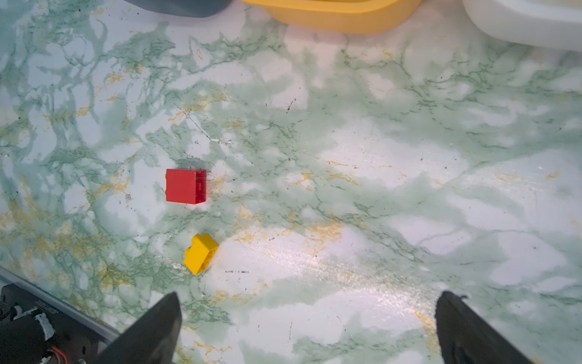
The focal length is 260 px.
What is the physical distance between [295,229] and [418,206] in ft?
0.353

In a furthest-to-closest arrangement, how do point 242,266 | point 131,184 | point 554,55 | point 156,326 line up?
point 131,184 → point 242,266 → point 554,55 → point 156,326

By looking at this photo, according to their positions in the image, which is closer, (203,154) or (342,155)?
(342,155)

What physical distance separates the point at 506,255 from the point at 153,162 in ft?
1.125

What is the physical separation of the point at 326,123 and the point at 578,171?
0.175 metres

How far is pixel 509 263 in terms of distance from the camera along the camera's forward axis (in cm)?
18.3

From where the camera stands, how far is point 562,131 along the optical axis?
0.532ft

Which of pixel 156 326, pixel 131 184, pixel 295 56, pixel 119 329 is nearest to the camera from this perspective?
pixel 156 326

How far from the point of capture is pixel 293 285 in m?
0.251

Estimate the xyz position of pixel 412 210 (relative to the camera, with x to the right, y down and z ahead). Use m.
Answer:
(0.097, 0.021, 0.204)

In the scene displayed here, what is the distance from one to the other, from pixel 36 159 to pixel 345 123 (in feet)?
1.462

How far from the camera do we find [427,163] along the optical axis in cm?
19.6

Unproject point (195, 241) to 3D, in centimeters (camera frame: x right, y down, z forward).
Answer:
(-9.4, 5.5, 27.4)

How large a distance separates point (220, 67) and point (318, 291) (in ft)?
0.734

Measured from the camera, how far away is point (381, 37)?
0.200m

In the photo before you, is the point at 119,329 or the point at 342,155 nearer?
the point at 342,155

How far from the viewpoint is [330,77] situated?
0.219 metres

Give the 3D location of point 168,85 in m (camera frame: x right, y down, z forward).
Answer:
(-0.134, -0.102, 0.290)

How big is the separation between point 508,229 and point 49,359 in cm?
55.8

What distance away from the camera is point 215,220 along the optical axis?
28.1 centimetres

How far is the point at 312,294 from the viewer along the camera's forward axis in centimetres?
24.5

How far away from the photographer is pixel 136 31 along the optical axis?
0.302m

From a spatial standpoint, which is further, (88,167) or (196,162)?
(88,167)
